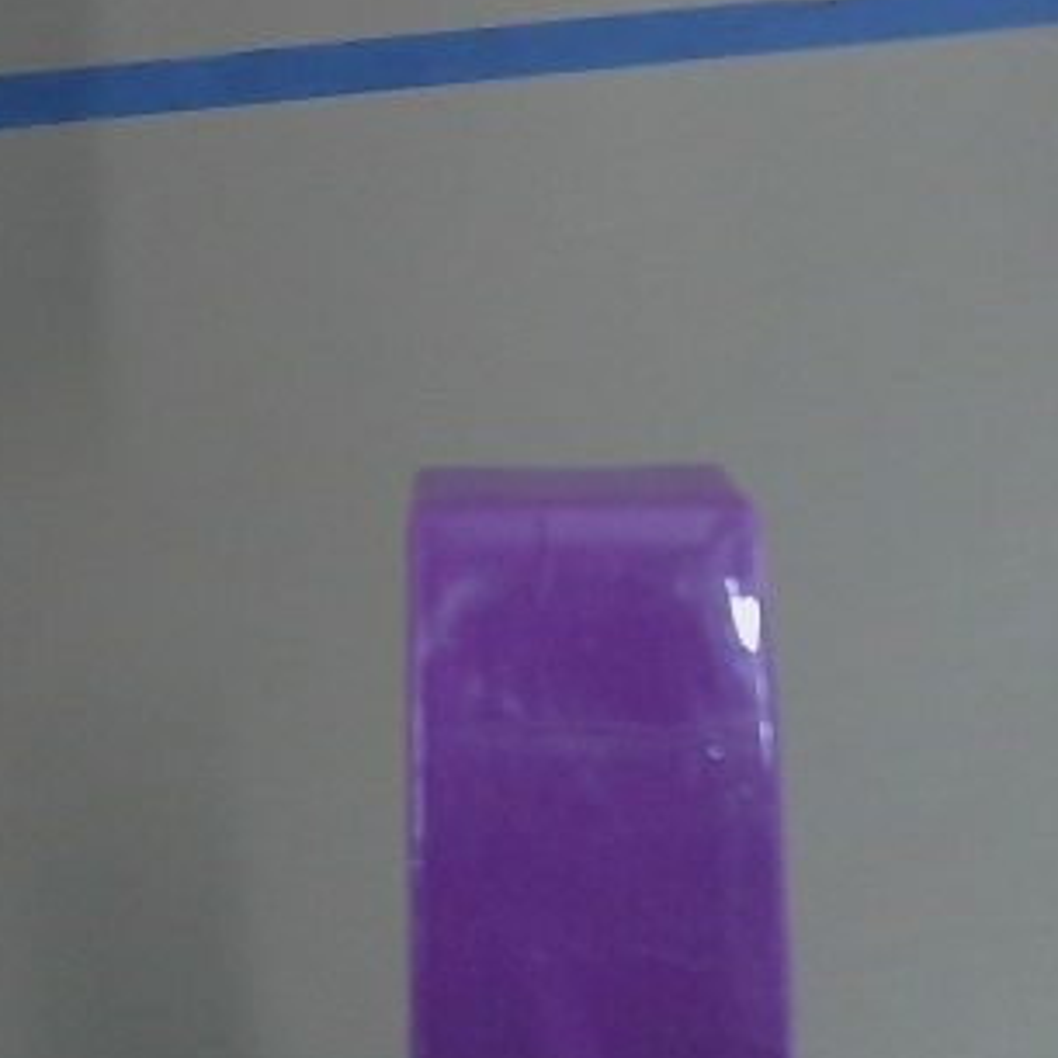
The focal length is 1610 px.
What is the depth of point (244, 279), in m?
0.31
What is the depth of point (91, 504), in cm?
31.9
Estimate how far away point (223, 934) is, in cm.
33.3
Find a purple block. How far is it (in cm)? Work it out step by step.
Position in the image: (601, 973)
Edges: (414, 803), (778, 803)
Size in pixels = 778 - 414 = 364 px
Physical size ≈ 3.2 cm
Distance from the camera = focal length · physical size / size in pixels = 1610 · 3.2 / 364 = 14.2 cm
